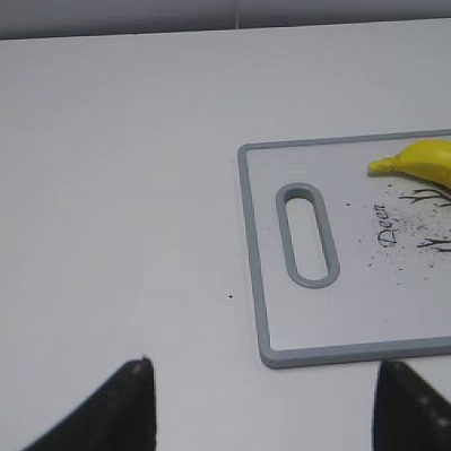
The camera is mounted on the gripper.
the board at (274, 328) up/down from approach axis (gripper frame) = 4.5 in down
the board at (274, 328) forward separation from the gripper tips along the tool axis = 9.7 in
